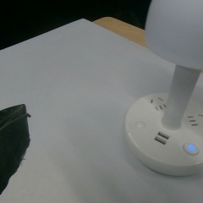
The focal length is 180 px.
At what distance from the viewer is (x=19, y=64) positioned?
0.40 meters

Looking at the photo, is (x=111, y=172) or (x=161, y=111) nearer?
(x=111, y=172)

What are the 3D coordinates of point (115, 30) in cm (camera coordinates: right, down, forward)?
(3.9, -20.2, 52.0)

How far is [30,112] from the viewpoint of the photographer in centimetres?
30.0

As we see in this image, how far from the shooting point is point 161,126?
0.756 feet

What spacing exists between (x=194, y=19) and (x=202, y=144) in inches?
5.88

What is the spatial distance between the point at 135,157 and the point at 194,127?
0.269 feet

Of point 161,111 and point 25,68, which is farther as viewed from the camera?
point 25,68

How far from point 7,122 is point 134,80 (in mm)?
291

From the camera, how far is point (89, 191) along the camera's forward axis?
21.0 cm

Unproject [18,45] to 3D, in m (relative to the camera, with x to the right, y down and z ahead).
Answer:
(-0.214, -0.144, 0.467)

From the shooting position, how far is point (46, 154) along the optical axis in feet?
0.81

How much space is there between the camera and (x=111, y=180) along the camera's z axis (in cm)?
21.7

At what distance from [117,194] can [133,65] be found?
0.818 ft

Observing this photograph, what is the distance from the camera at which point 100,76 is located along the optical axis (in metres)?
0.36

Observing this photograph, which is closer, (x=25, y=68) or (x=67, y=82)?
(x=67, y=82)

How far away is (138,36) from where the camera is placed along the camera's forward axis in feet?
1.60
